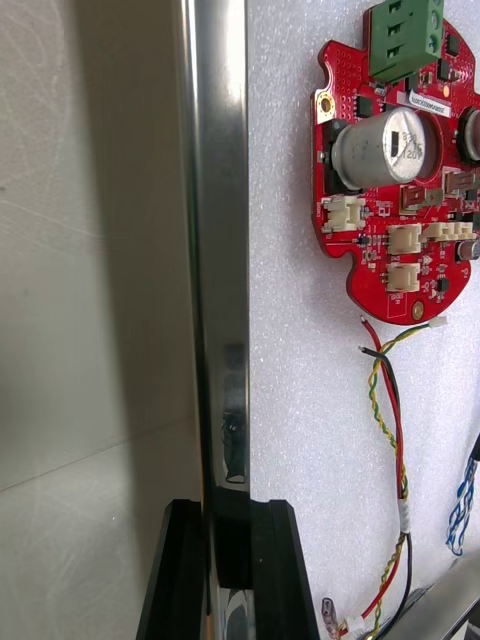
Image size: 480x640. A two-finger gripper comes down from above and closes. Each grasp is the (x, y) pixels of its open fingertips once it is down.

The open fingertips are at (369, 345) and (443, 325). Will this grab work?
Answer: No

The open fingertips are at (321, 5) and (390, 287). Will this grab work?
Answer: Yes

